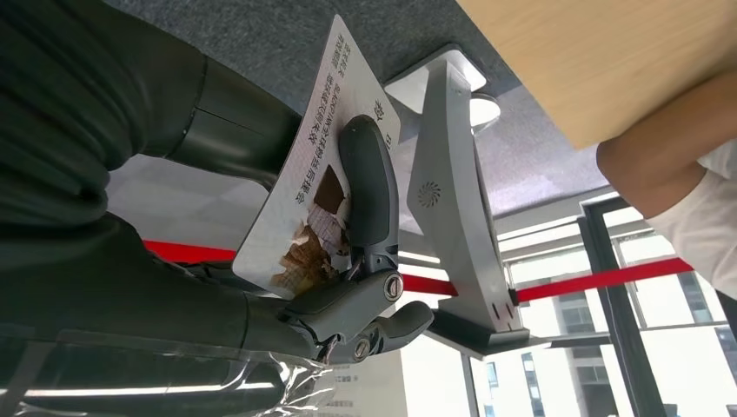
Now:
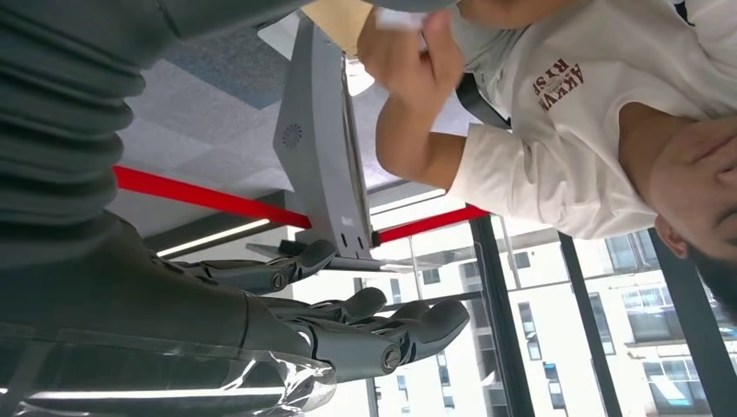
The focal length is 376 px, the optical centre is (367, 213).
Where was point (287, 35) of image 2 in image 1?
[415, 90]
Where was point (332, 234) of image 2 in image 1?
[484, 305]
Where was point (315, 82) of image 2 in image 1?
[450, 136]
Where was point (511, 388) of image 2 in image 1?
out of view
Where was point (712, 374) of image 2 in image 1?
out of view
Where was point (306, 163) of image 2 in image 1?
[447, 225]
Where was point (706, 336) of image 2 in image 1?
out of view
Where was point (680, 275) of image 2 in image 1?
out of view
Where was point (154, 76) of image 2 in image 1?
hidden
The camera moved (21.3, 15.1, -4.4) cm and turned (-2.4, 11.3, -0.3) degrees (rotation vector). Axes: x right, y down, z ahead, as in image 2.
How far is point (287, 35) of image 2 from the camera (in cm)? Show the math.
In image 1: (415, 90)
Lens distortion: small
Corrected for the turn = (415, 90) rotated by (2.4, -11.3, 0.3) degrees = (341, 73)
Parallax in x = 341 − 287 = 54 px
Pixels from centre = 341 − 367 = -26 px
Depth = (focal length × move right − pixels from centre × move ahead) / parallax = (376 × 21.3 − (-26) × (-4.4)) / 54 = (8008.8 − 114.4) / 54 = 7894.4 / 54 = 146.2 cm
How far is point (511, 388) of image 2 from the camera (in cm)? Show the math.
In image 1: out of view, so can't triangulate
Depth ≈ 242.8 cm
